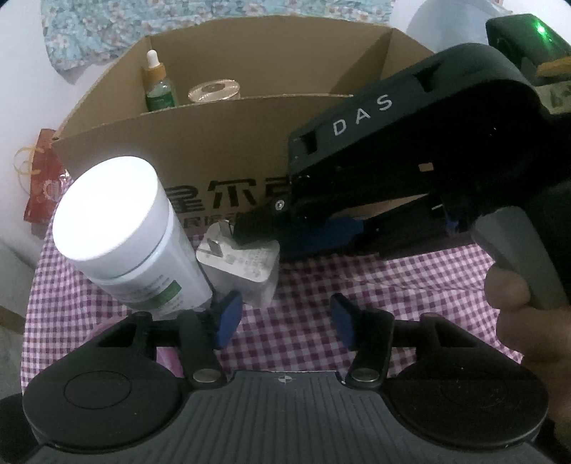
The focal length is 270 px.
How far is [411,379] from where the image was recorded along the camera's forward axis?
0.184ft

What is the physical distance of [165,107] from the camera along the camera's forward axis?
0.243 meters

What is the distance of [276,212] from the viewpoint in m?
0.119

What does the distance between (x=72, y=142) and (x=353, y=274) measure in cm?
19.9

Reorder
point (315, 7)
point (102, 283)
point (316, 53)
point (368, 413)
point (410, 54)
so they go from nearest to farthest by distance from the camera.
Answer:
point (368, 413)
point (102, 283)
point (410, 54)
point (316, 53)
point (315, 7)

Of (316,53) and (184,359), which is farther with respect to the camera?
(316,53)

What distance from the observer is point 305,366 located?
14.8 centimetres

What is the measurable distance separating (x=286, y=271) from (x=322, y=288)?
1.08 inches

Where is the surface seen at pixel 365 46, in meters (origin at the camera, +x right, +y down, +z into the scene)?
(0.102, -0.238, 0.264)

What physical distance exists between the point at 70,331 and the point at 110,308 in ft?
0.146

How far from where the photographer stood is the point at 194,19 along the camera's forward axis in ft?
1.985

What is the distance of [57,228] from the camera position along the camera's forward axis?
0.250ft

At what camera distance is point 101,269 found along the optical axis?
3.07 inches

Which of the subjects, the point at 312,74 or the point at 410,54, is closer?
the point at 410,54

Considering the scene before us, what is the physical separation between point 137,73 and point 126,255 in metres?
0.227

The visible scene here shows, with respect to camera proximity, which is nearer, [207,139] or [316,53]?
[207,139]

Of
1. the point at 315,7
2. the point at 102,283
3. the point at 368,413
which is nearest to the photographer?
the point at 368,413

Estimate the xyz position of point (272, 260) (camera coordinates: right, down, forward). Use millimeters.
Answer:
(-7, 13, 141)

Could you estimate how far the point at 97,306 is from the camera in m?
0.157

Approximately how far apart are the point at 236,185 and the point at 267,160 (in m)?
0.027

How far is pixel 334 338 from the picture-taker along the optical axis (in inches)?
6.23

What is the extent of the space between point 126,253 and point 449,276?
0.704 ft

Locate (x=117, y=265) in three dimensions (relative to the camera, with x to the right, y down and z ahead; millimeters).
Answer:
(-60, 10, 81)
